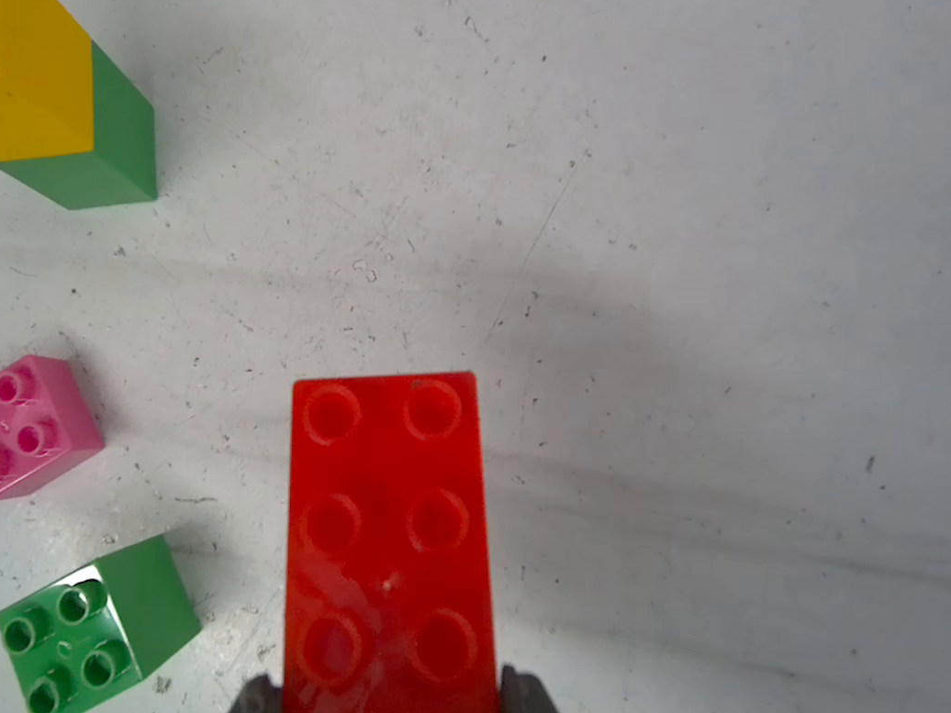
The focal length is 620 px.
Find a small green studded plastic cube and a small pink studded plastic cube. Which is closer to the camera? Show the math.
Small green studded plastic cube: pixel (106, 623), depth ≈ 15.9 cm
Small pink studded plastic cube: pixel (21, 424), depth ≈ 18.1 cm
Comparison: 15.9 < 18.1
Closer: small green studded plastic cube
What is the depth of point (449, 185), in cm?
20.3
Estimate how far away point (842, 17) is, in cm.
19.8
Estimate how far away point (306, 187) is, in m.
0.206
